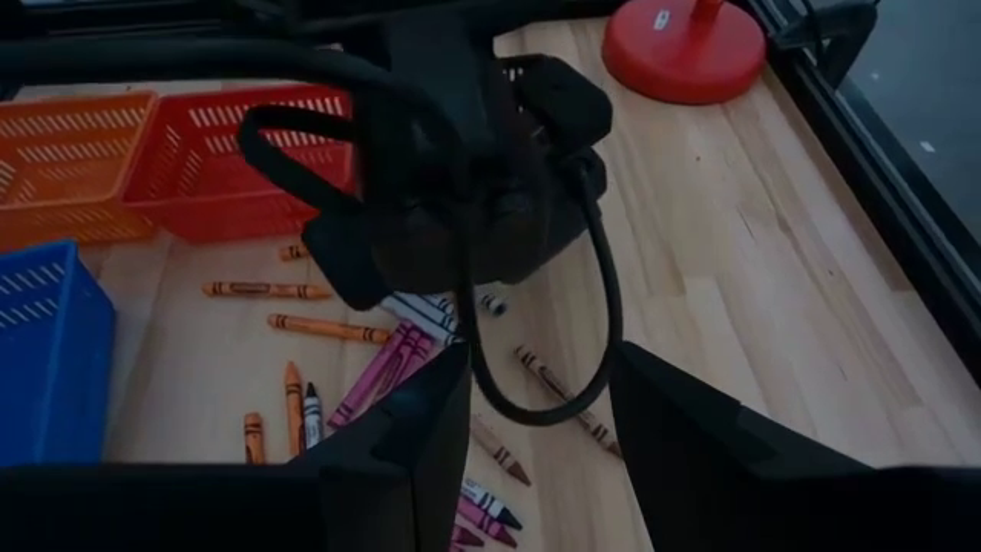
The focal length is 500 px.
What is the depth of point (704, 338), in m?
0.322
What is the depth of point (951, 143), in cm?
163.3
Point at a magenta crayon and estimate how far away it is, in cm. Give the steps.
Position in the image: (365, 388)
Opposite edges: (335, 428), (410, 326)
Span in pixels = sqrt((410 - 335)^2 + (428 - 326)^2) = 127 px
Actual span: about 7.6 cm
Depth = focal length * actual span / span in pixels = 500 * 7.6 / 127 = 29.9 cm
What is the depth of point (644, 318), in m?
0.331
